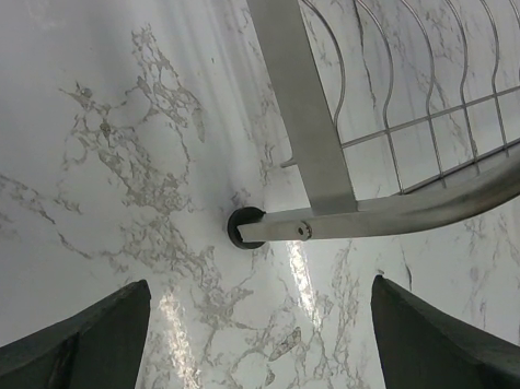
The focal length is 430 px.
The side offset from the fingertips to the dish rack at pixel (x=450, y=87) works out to 15.3cm right.
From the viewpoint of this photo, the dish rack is 34.3cm away.
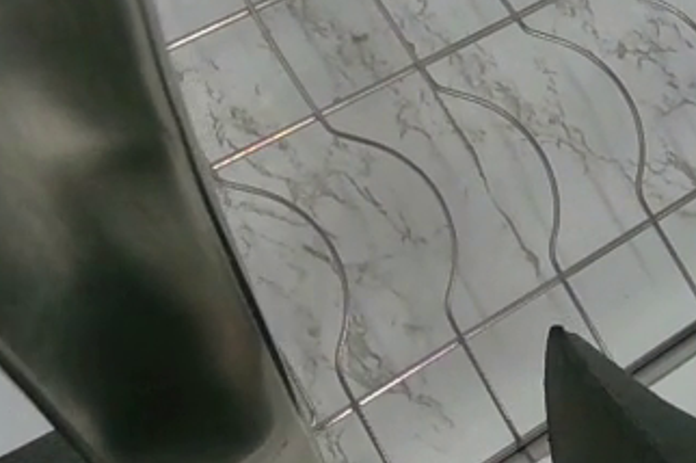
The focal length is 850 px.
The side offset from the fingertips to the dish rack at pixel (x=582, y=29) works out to 7.7cm right.
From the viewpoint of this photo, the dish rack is 34.1cm away.
